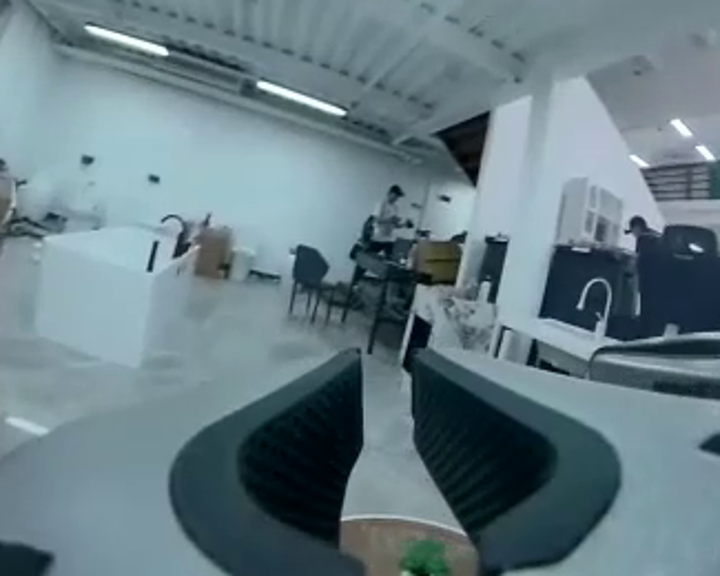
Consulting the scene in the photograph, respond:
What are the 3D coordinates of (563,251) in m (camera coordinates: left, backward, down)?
(-1.366, -2.035, -0.185)

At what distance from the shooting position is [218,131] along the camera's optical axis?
13.019 ft

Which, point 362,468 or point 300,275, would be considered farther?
point 300,275

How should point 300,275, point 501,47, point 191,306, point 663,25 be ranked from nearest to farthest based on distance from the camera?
1. point 663,25
2. point 501,47
3. point 191,306
4. point 300,275

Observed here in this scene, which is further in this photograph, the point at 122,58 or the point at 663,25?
the point at 122,58

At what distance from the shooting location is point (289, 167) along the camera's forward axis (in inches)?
169.74

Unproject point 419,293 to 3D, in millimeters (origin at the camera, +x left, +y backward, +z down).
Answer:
(-434, -2461, 49)

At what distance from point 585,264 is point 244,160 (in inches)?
160.23

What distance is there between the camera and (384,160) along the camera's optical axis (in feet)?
15.37

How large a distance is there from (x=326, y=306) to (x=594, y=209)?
3.23 meters

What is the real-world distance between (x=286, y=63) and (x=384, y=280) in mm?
2609

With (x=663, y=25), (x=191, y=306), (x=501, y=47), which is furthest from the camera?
(x=191, y=306)

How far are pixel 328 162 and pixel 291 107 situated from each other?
93.9cm

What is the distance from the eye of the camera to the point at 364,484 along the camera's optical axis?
145.0 cm

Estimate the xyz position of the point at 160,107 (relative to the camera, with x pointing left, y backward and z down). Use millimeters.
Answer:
(2770, -3701, -2267)

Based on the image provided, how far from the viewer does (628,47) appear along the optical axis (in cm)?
132.4

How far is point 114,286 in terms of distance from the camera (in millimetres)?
1634

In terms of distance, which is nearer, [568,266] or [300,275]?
[568,266]

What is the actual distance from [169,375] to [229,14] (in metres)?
3.21

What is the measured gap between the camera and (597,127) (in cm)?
315.8

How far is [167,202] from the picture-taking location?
4038 millimetres

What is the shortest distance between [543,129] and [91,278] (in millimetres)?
2984

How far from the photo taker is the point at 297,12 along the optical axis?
2266 mm
